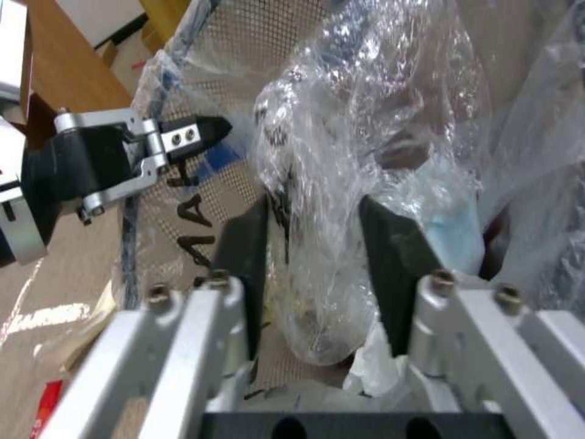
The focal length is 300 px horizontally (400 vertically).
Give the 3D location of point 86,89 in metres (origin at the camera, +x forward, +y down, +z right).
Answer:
(1.160, -0.385, -0.811)

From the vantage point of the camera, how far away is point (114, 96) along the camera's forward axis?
1.29 meters

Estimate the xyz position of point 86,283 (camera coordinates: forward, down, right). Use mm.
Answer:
(935, 150, -654)

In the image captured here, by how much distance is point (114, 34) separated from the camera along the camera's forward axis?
6.247 feet

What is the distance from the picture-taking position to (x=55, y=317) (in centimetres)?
92.9

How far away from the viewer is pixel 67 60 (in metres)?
1.11

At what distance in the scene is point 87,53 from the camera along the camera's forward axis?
1.19 m

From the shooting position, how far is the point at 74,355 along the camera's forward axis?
78.9cm

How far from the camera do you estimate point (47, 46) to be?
1.05 metres

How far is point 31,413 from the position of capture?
0.77 meters

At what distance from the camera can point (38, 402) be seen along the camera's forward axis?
781mm

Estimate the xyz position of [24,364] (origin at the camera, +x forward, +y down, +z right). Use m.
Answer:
(0.890, 0.323, -0.806)
